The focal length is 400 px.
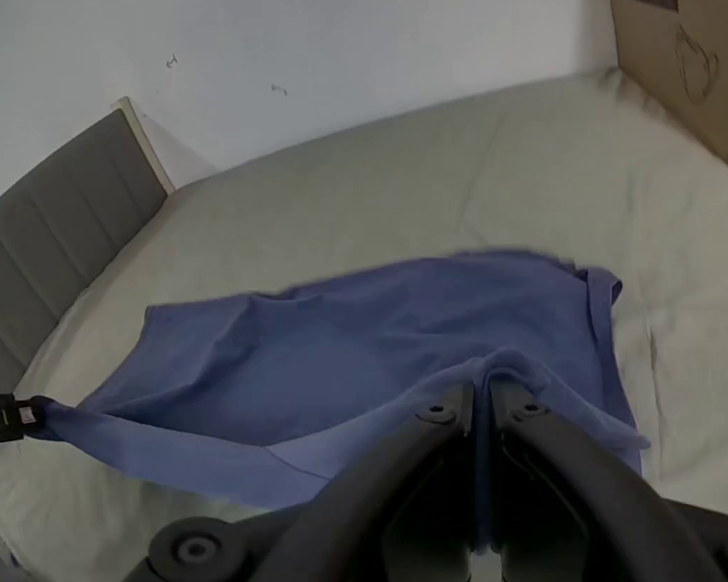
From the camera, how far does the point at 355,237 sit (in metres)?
0.591

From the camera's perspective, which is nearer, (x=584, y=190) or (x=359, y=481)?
(x=359, y=481)

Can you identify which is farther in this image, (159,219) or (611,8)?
(159,219)

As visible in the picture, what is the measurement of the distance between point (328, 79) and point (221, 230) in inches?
19.95

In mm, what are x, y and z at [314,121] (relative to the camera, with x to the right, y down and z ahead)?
(-164, -476, 1096)

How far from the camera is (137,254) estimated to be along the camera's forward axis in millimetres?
1002

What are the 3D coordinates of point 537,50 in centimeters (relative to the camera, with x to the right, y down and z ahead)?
(40.6, -59.8, 80.2)

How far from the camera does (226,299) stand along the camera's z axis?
0.591 metres

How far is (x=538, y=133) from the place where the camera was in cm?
61.5

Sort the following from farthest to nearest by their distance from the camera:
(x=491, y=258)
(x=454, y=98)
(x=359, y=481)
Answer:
1. (x=454, y=98)
2. (x=491, y=258)
3. (x=359, y=481)

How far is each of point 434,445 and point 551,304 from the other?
0.942 feet

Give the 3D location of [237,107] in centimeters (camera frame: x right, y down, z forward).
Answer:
(-41.7, -52.9, 112.5)

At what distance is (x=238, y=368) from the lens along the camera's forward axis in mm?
467

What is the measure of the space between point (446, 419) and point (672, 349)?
28.5 centimetres

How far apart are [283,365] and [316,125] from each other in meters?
0.870

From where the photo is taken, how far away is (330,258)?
578 mm

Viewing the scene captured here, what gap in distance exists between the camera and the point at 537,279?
1.154 feet

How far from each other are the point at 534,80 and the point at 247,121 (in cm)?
84.9

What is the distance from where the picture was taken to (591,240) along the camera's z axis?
387mm

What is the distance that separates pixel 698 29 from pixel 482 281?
480 mm

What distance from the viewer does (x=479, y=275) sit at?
388mm

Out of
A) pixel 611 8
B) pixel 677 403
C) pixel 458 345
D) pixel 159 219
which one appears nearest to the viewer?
pixel 677 403

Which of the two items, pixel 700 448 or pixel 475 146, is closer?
pixel 700 448
